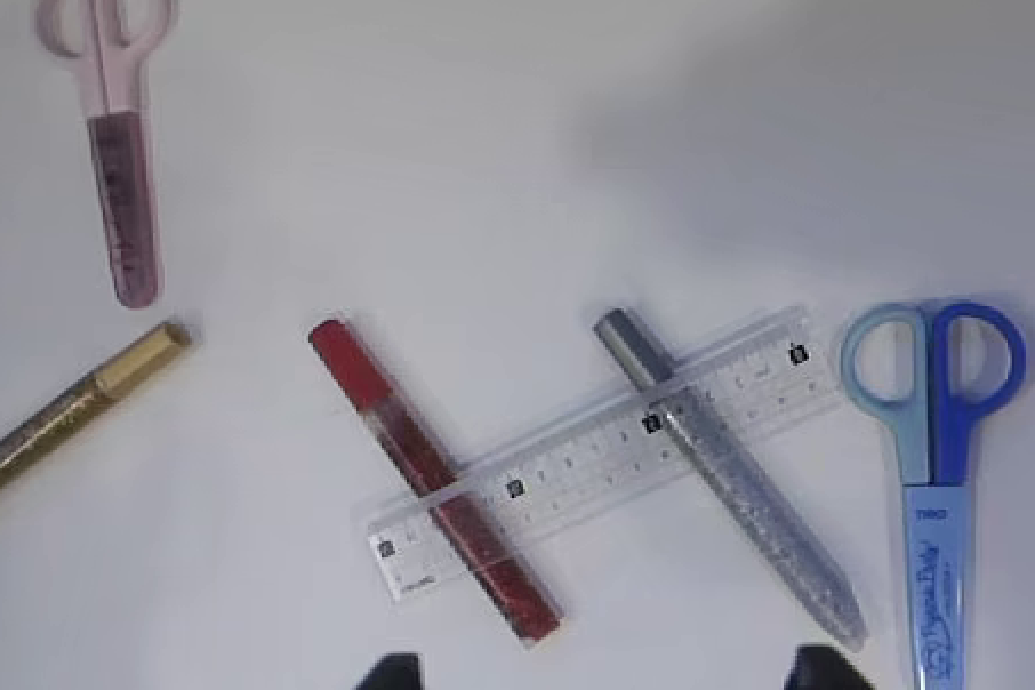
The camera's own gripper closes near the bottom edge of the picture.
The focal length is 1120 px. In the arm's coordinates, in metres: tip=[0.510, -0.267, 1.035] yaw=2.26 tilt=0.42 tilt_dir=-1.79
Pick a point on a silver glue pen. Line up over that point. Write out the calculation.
Silver glue pen: at (732, 478)
Going straight down, the gripper lands at: (785, 449)
Error right in the picture ≈ -0.015 m
Error up in the picture ≈ -0.009 m
Picture right, in the arm's axes = (cos(yaw), sin(yaw)) = (cos(2.26), sin(2.26)) = (-0.636, 0.772)
Picture up, in the arm's axes = (-sin(yaw), cos(yaw)) = (-0.772, -0.636)
Move = error right · picture right + error up · picture up = -0.015 · (-0.636, 0.772) + (-0.009) · (-0.772, -0.636) = (0.016, -0.006) m
New position = tip + move = (0.510, -0.267) + (0.016, -0.006) = (0.526, -0.273) m
Distance to move = √(0.016² + (-0.006)²) = 0.017 m
Lined up to begin with (within 0.02 m)? 0.017 < 0.02, so yes
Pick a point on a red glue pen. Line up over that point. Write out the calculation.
Red glue pen: at (435, 478)
Going straight down, the gripper lands at: (785, 449)
Error right in the picture ≈ -0.115 m
Error up in the picture ≈ -0.012 m
Picture right, in the arm's axes = (cos(yaw), sin(yaw)) = (cos(2.26), sin(2.26)) = (-0.636, 0.772)
Picture up, in the arm's axes = (-sin(yaw), cos(yaw)) = (-0.772, -0.636)
Move = error right · picture right + error up · picture up = -0.115 · (-0.636, 0.772) + (-0.012) · (-0.772, -0.636) = (0.082, -0.081) m
New position = tip + move = (0.510, -0.267) + (0.082, -0.081) = (0.592, -0.348) m
Distance to move = √(0.082² + (-0.081)²) = 0.115 m
Lined up to begin with (within 0.02 m)? 0.115 ≥ 0.02, so no
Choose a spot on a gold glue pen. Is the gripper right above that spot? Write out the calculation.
Gold glue pen: at (46, 426)
Going straight down, the gripper lands at: (785, 449)
Error right in the picture ≈ -0.267 m
Error up in the picture ≈ 0.003 m
Picture right, in the arm's axes = (cos(yaw), sin(yaw)) = (cos(2.26), sin(2.26)) = (-0.636, 0.772)
Picture up, in the arm's axes = (-sin(yaw), cos(yaw)) = (-0.772, -0.636)
Move = error right · picture right + error up · picture up = -0.267 · (-0.636, 0.772) + 0.003 · (-0.772, -0.636) = (0.167, -0.208) m
New position = tip + move = (0.510, -0.267) + (0.167, -0.208) = (0.677, -0.475) m
Distance to move = √(0.167² + (-0.208)²) = 0.267 m
Lined up (within 0.02 m)? 0.267 ≥ 0.02, so no
